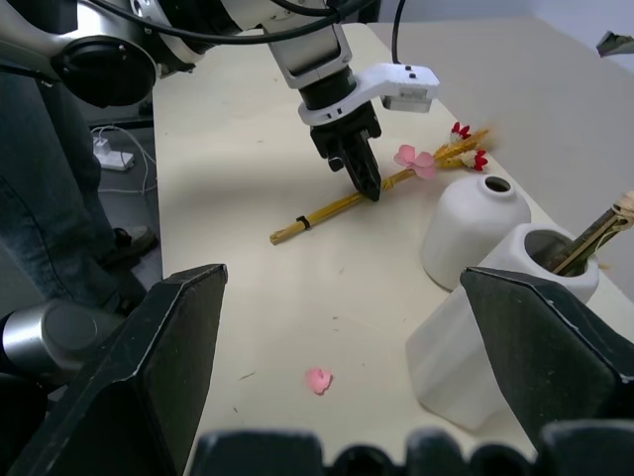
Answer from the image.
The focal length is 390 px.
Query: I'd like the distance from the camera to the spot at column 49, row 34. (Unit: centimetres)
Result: 25.9 cm
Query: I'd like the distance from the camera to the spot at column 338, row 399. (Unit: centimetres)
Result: 25.2 cm
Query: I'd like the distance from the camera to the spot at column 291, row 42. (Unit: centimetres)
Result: 28.7 cm
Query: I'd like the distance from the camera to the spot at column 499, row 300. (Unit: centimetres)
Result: 8.7 cm
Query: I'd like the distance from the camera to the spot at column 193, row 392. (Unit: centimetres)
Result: 7.6 cm
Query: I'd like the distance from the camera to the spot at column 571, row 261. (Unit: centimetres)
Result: 17.6 cm
